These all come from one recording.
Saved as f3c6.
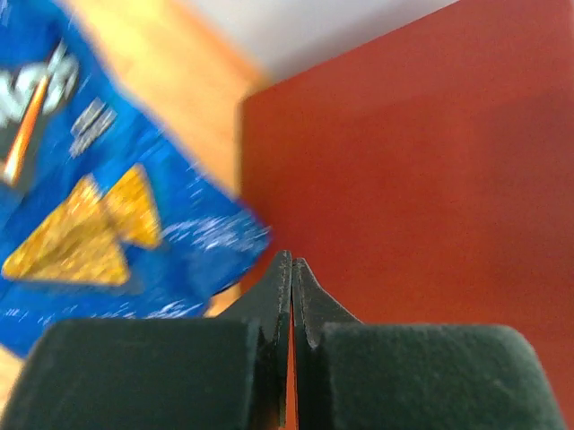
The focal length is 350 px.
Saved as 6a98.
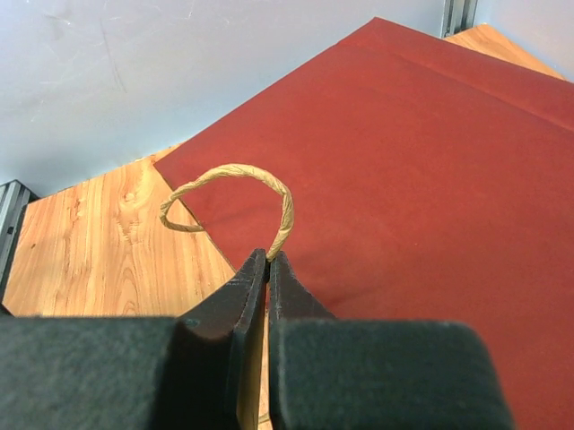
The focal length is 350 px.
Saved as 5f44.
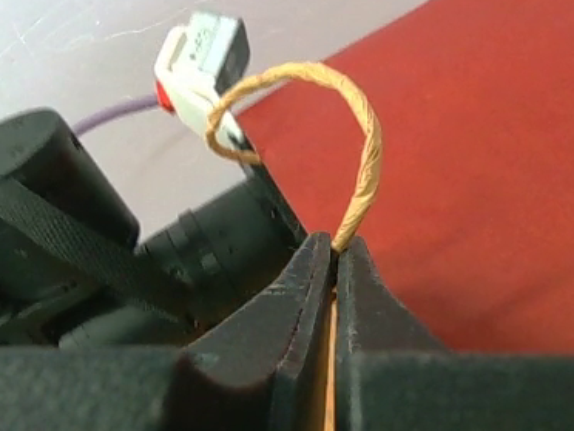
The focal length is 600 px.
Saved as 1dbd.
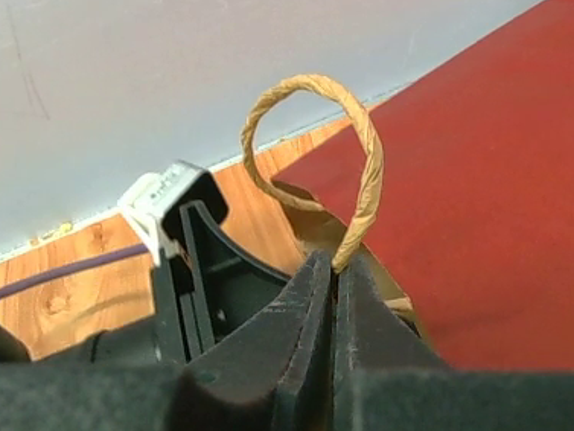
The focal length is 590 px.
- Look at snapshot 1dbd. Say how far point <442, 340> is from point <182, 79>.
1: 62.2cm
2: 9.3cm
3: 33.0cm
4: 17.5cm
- 3
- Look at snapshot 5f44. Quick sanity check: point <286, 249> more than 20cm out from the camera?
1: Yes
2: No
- 1
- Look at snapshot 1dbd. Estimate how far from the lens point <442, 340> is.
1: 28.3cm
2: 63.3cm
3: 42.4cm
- 1
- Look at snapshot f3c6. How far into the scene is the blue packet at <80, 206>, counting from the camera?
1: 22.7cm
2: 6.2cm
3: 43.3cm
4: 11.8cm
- 1
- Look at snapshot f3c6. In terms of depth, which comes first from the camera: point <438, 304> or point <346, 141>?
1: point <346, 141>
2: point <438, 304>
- 2
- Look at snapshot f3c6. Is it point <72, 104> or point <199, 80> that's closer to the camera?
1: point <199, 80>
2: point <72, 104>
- 2
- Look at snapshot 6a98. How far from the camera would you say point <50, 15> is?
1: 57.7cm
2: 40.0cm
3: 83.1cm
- 2
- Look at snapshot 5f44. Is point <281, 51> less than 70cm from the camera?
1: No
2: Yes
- 2
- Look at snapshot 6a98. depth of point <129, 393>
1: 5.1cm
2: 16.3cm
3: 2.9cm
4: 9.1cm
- 3
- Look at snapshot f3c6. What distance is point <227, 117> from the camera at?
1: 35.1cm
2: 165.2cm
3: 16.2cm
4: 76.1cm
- 1
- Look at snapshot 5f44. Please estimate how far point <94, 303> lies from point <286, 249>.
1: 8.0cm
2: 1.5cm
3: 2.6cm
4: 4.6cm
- 1
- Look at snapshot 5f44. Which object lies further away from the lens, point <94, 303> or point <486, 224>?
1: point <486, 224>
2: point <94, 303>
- 2
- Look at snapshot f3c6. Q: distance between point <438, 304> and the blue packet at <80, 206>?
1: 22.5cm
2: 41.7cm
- 1
